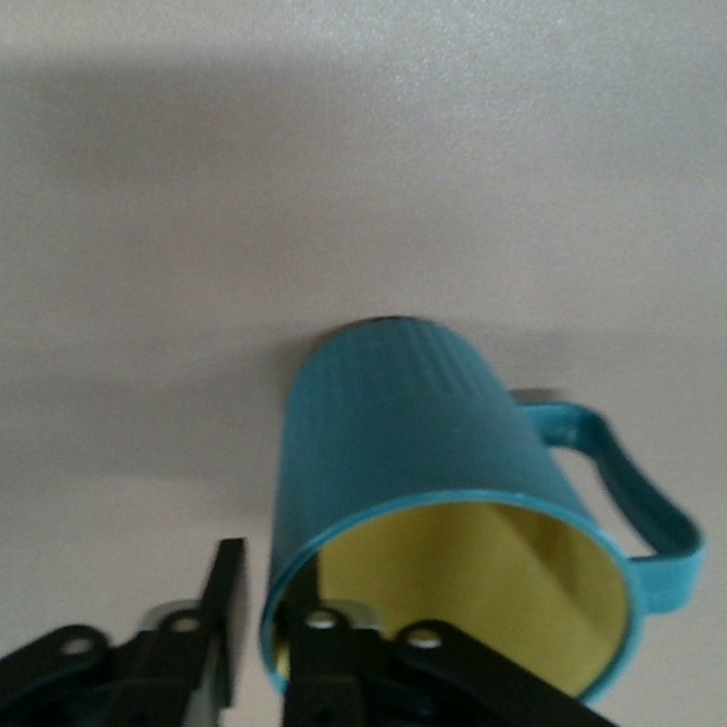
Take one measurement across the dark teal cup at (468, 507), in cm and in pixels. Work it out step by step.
True size ≈ 10.2 cm
Edges: (277, 500), (686, 516)
Apparent size = √((686 - 277)² + (516 - 500)²) = 409 px
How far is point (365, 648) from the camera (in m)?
0.111
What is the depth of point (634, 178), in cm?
18.2
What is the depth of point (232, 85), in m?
0.168
